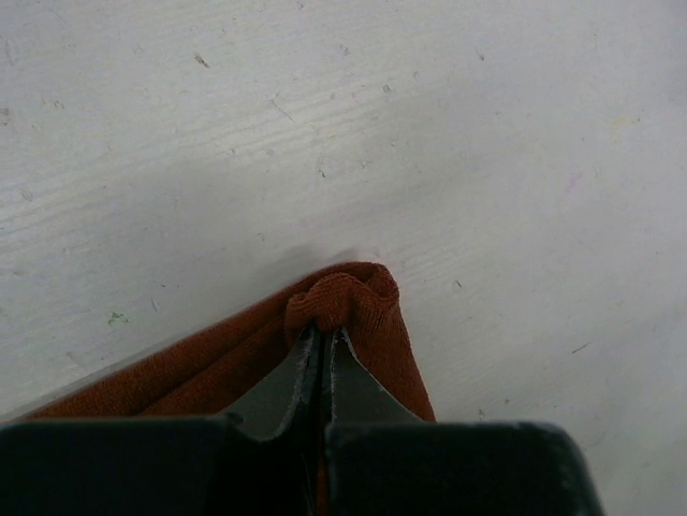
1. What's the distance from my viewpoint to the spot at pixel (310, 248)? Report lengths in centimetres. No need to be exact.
16 centimetres or so.
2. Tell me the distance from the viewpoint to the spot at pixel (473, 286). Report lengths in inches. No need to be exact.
7 inches from the camera.
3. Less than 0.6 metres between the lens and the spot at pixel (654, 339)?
yes
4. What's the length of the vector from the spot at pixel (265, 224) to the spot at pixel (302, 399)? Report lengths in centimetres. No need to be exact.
Around 8 centimetres, point to point.
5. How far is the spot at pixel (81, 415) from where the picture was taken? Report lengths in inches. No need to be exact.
Looks like 5 inches.
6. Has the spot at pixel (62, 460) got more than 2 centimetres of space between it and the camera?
yes
